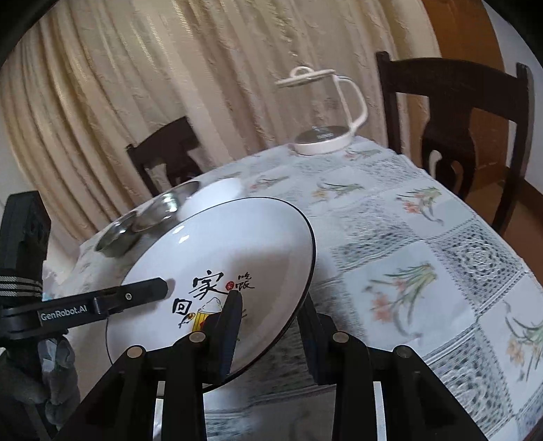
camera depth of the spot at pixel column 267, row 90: 71.9 cm
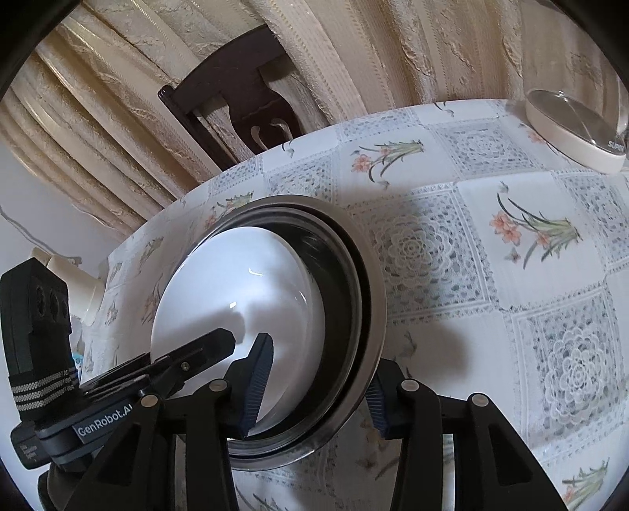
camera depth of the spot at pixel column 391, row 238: 16.5 cm
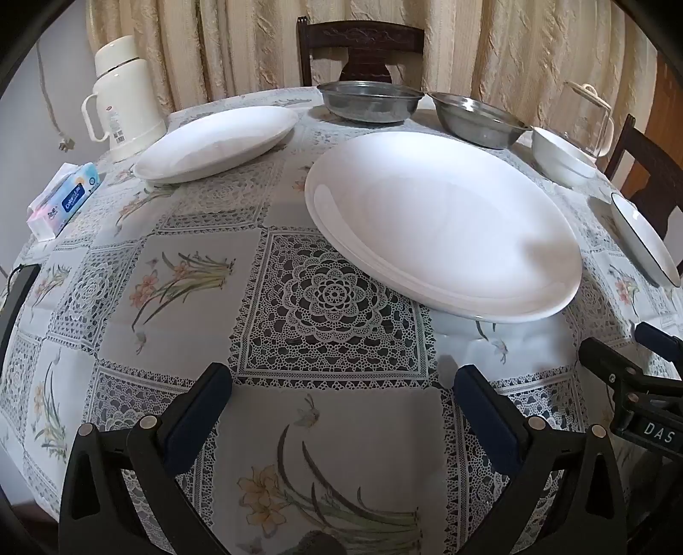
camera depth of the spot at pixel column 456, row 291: 14.1 cm
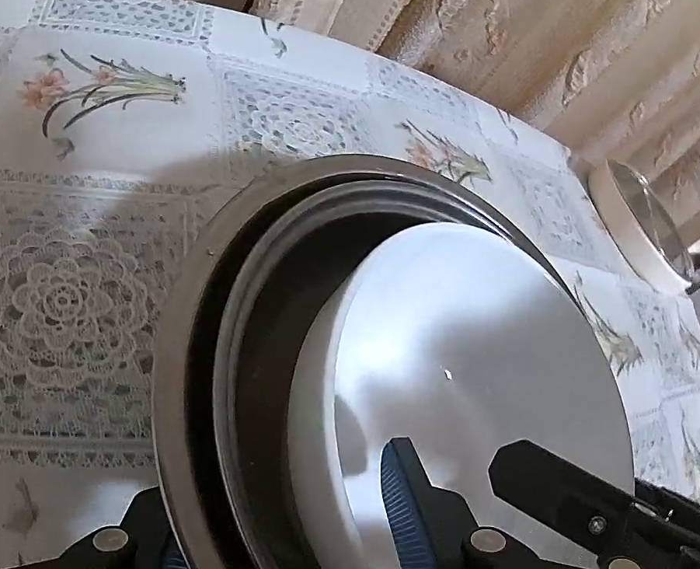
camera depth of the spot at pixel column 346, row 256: 13.1 cm
